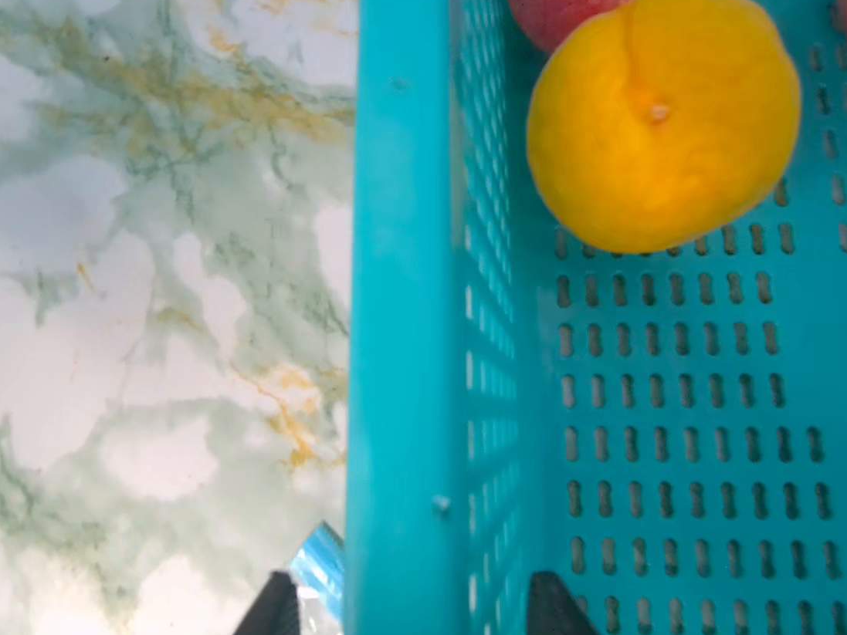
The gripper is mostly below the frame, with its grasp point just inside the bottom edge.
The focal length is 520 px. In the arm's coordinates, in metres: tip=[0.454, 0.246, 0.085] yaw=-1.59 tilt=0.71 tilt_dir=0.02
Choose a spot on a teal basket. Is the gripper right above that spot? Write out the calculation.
Teal basket: at (415, 256)
Where the gripper would land: (401, 602)
Offset right in the image: about 0.002 m
Offset up in the image: about 0.053 m
Image right, in the arm's axes = (cos(yaw), sin(yaw)) = (cos(-1.59), sin(-1.59)) = (-0.019, -1.000)
Image up, in the arm's axes = (-sin(yaw), cos(yaw)) = (1.000, -0.019)
Move = offset right * image right + offset up * image up = 0.002 * (-0.019, -1.000) + 0.053 * (1.000, -0.019) = (0.053, -0.003) m
Goal = tip + move = (0.454, 0.246) + (0.053, -0.003) = (0.507, 0.243) m
Length of the move = sqrt(0.053^2 + (-0.003)^2) = 0.053 m
Lined up (within 0.02 m)? 0.053 >= 0.02, so no
